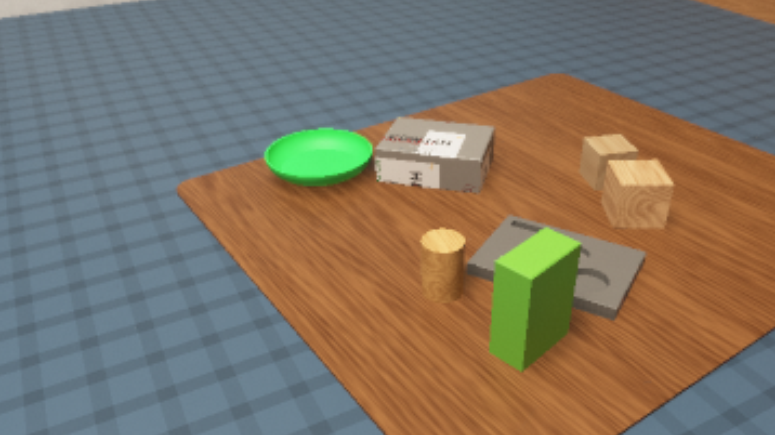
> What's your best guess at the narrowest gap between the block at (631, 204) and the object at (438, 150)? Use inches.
3.3
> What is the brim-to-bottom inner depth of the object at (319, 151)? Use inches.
0.5
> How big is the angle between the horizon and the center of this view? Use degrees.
32
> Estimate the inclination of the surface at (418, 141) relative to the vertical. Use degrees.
89
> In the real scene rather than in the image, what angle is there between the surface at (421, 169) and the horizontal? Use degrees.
90
